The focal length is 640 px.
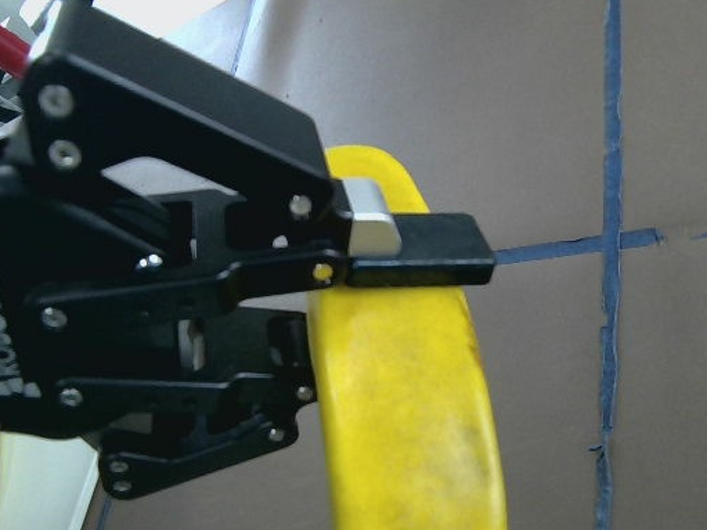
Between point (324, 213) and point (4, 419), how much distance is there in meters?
0.094

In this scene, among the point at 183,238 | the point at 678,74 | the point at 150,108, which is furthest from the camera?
the point at 678,74

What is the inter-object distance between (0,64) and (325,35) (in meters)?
0.801

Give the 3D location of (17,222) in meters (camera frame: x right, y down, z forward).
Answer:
(-0.067, -0.008, 0.126)

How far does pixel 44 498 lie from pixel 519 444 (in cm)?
45.6

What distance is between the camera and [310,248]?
0.457ft

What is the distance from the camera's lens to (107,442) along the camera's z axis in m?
0.164

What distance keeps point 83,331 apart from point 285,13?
1.982 ft

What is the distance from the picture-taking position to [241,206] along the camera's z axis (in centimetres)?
13.7

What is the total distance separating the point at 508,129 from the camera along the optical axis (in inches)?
16.78

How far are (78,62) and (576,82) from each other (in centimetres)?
36.0

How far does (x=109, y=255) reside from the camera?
5.25 inches

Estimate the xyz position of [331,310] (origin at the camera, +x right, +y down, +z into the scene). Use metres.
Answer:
(-0.005, 0.010, 0.142)

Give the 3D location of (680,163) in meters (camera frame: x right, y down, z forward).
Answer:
(0.174, -0.054, 0.343)

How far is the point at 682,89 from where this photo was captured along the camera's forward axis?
361 mm

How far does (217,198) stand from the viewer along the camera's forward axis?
15.2cm

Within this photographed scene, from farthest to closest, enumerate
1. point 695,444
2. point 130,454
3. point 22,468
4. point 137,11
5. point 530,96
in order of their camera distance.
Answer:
point 137,11 > point 22,468 > point 530,96 > point 695,444 > point 130,454

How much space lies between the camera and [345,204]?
141 millimetres

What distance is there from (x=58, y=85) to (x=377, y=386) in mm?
82

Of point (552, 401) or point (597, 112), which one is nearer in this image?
point (552, 401)

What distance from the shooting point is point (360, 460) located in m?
0.122

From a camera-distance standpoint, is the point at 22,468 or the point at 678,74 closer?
the point at 678,74

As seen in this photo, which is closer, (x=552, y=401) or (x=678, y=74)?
(x=552, y=401)
